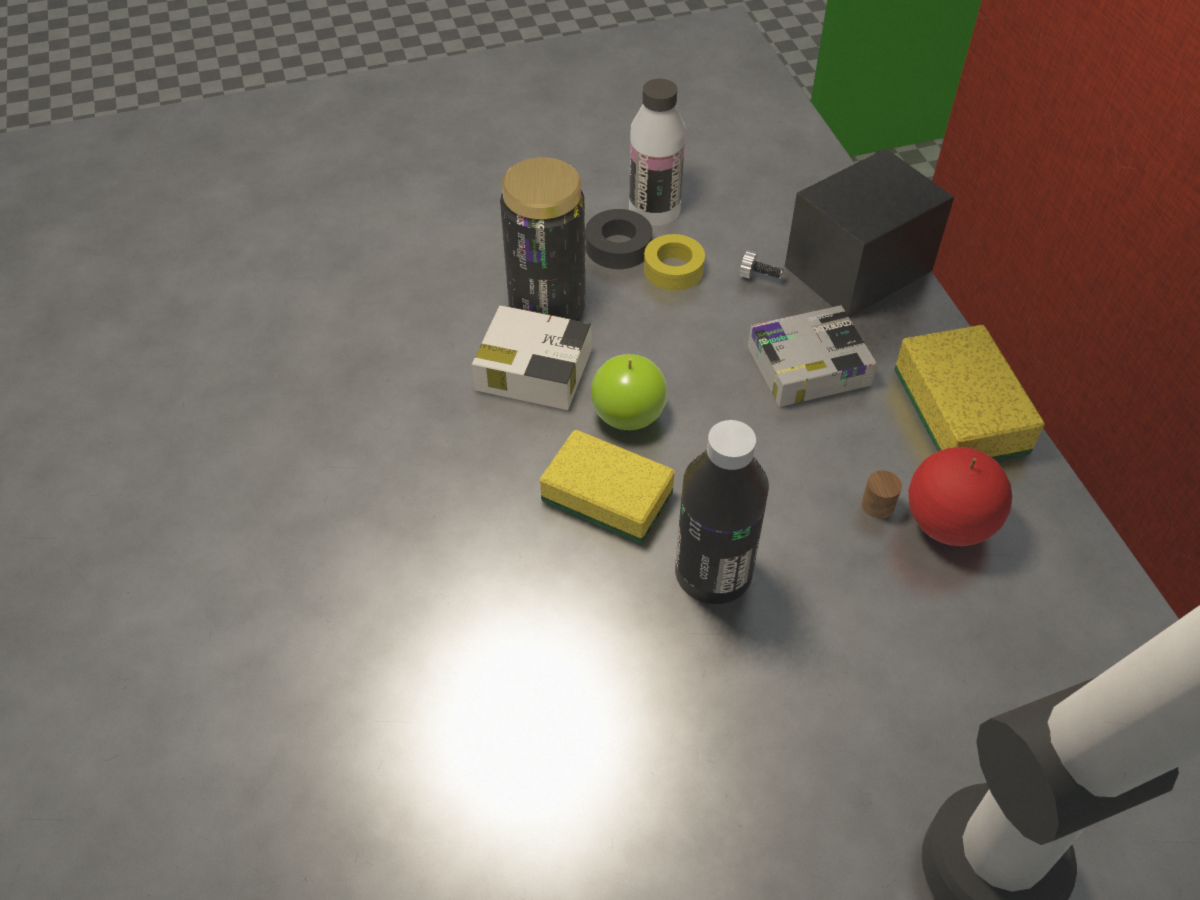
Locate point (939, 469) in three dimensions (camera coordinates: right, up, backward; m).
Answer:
(0.244, -0.014, -0.841)

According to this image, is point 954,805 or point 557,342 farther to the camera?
point 557,342

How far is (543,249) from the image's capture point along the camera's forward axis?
936 mm

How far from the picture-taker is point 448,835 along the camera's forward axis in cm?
73.7

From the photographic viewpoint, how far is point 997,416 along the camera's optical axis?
0.90 m

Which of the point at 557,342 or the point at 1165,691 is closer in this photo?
the point at 1165,691

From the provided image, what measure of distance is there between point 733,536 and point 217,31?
271.7 centimetres

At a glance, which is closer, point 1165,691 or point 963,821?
point 1165,691

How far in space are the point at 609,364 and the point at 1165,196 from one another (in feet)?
2.25

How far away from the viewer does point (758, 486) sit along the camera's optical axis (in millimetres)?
761

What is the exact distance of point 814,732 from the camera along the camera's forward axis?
30.74 inches

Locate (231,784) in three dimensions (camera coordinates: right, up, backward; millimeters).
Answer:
(-238, -216, -758)

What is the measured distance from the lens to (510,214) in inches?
36.46

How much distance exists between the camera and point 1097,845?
733mm

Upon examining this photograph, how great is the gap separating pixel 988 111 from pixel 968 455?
81.5 cm

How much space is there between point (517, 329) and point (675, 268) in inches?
6.39

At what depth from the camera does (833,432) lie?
0.94 m

